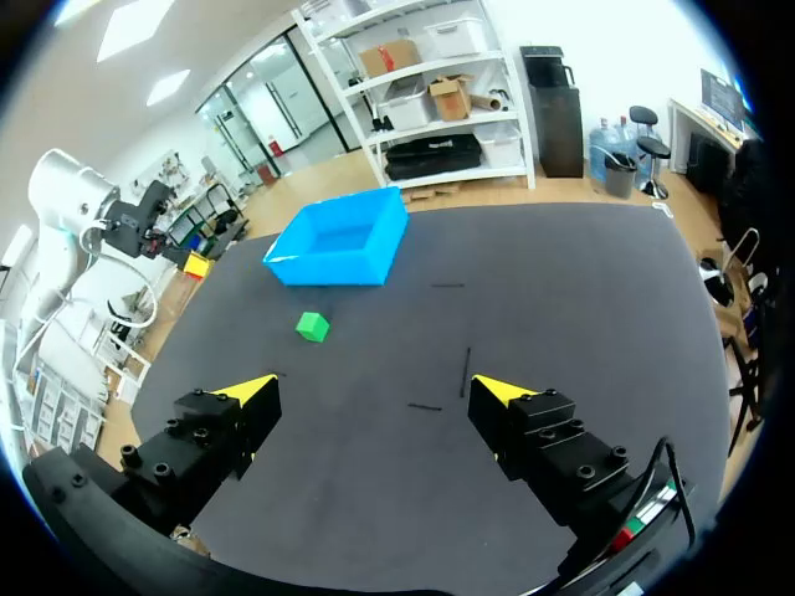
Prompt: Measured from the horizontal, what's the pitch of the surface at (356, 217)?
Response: About 85 deg

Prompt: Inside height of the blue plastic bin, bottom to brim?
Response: About 7.2 centimeters

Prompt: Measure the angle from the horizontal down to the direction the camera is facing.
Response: About 46 deg

